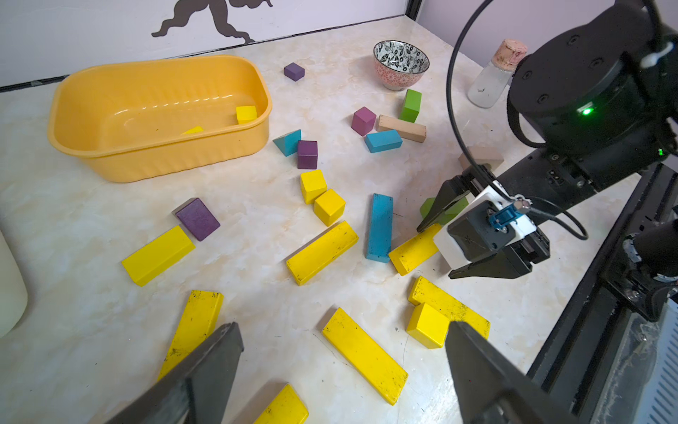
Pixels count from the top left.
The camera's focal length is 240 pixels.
### In which direction and by how much should the end effector translate sideways to align with the yellow cube at pixel (328, 208)? I need it in millimeters.
17 millimetres to the left

### Relative to my fingertips, how far to the side is the short yellow block at pixel (417, 249)? I need it in millimeters.
95 millimetres to the right

### How far forward must the end effector still travel before its fingertips draw even with the short yellow block at pixel (417, 249)? I need it in millimeters.
177 millimetres

